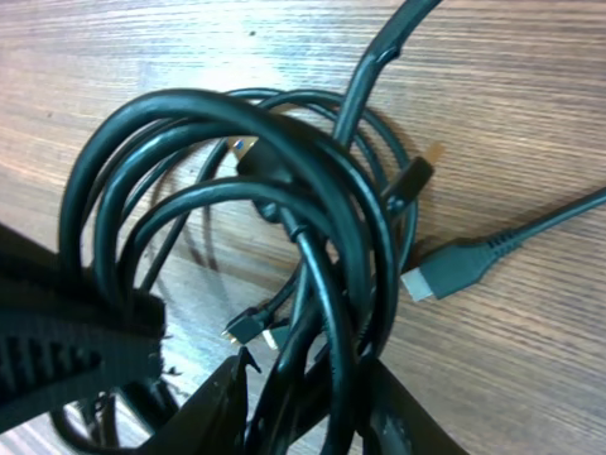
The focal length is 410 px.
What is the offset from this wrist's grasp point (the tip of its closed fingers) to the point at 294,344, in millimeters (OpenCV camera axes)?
(-2, -7, 1)

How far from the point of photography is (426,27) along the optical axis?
18.4cm

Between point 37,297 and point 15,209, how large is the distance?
28.8 centimetres

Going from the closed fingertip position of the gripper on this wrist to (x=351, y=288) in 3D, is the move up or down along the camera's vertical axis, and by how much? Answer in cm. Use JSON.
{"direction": "up", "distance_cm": 2.1}

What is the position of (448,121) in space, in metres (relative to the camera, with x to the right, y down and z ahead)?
(0.066, -0.047, 0.183)

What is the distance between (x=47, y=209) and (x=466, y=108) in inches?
12.04

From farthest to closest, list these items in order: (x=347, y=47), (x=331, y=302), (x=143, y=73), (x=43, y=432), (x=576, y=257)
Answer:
(x=43, y=432) → (x=143, y=73) → (x=347, y=47) → (x=576, y=257) → (x=331, y=302)

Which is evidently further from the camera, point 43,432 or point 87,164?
point 43,432

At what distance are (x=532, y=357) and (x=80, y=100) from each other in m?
0.319

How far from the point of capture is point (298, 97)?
0.209m

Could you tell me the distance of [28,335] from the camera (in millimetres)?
103

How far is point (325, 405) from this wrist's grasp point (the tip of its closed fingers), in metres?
0.009

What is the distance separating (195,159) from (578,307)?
0.689 ft

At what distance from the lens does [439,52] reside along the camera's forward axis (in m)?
0.183

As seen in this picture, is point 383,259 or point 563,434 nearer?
point 383,259

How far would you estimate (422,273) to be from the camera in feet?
0.605

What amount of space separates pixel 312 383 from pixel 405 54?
156mm

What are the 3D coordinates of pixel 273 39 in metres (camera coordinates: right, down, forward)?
(-0.016, -0.101, 0.220)

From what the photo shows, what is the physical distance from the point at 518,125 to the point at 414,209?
0.180 ft

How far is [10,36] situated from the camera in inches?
12.79

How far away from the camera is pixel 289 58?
0.709 feet

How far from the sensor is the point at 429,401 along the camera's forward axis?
0.638 ft

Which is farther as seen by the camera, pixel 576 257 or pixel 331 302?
pixel 576 257

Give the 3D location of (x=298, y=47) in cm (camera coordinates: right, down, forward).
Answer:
(-0.2, -9.4, 21.3)

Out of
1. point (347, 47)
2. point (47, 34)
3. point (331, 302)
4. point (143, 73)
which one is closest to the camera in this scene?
point (331, 302)

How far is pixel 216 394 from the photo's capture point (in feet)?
0.236

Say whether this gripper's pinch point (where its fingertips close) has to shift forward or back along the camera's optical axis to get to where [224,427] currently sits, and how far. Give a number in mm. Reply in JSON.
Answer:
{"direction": "back", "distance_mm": 24}
